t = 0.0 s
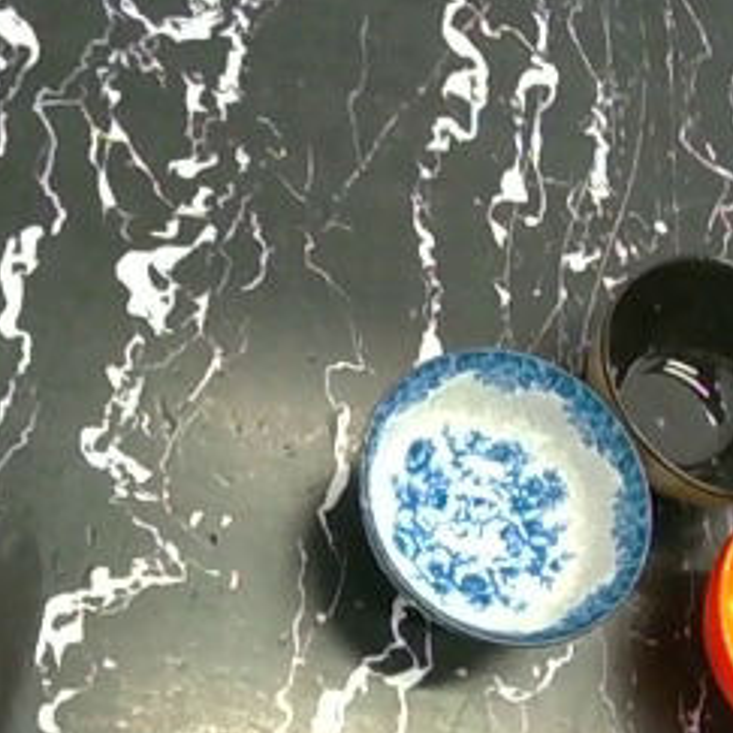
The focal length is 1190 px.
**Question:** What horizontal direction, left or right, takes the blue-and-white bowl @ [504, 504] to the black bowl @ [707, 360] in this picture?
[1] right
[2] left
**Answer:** 1

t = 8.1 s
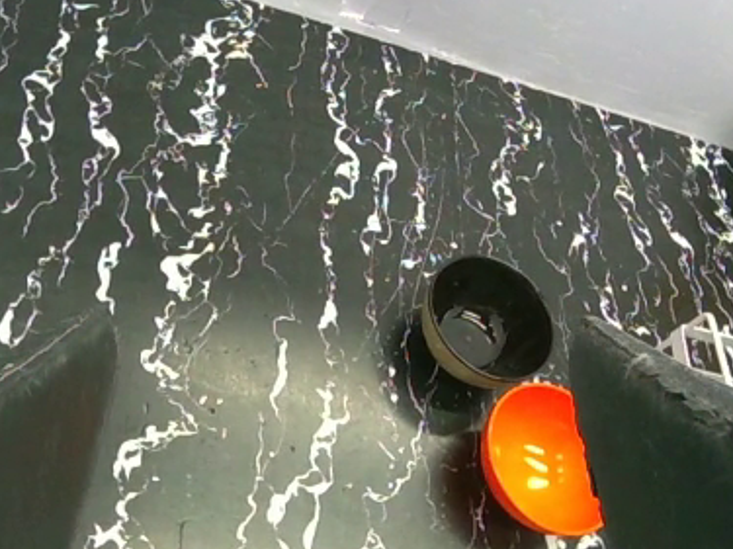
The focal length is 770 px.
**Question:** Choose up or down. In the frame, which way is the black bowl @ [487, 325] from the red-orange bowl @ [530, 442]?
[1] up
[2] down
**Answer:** 1

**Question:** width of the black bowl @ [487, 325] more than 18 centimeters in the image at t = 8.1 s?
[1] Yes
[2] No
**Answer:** 2

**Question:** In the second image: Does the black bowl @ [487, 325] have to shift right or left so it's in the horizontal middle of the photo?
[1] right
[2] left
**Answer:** 2

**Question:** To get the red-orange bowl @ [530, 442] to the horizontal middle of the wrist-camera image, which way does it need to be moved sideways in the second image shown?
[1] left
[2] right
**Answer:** 1

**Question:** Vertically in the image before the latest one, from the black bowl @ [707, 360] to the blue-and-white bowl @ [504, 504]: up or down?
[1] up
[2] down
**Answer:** 2

